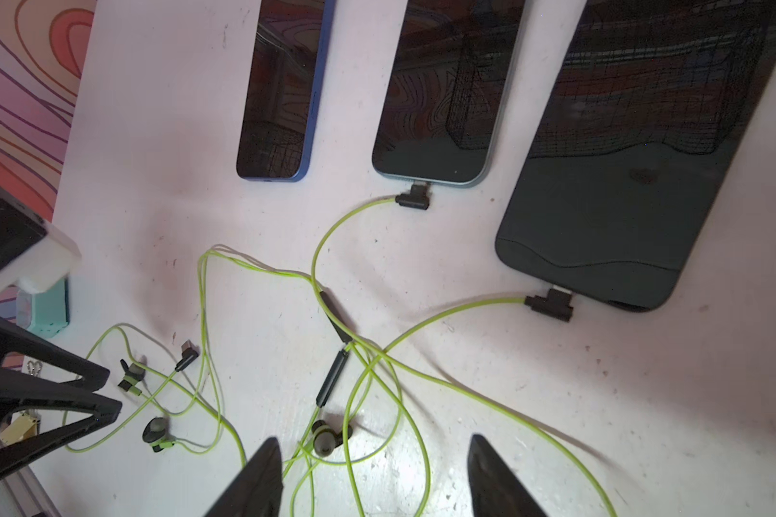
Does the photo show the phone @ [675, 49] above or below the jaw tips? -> above
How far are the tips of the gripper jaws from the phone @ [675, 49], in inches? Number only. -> 7.6
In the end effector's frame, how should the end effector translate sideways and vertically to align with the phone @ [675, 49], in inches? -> right by 5.0; up by 4.1
